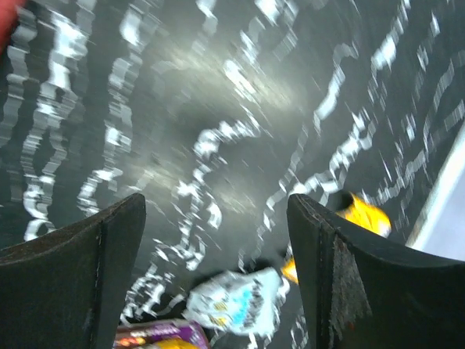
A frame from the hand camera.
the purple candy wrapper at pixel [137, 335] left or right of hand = Left
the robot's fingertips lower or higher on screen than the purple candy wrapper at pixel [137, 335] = Higher
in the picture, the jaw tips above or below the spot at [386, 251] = Above
